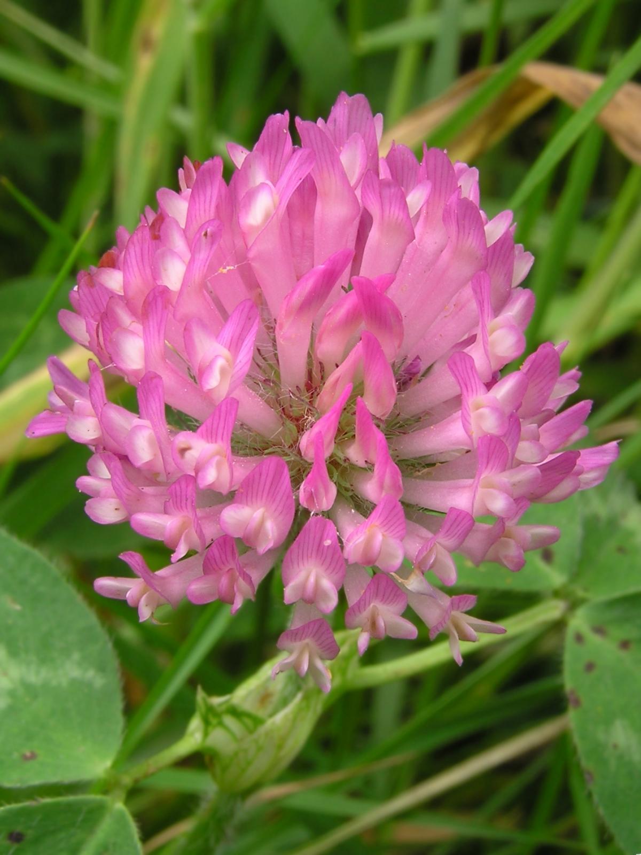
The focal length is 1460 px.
The green stem seen at 444,652 appears at a camera distance of 2.9 inches.
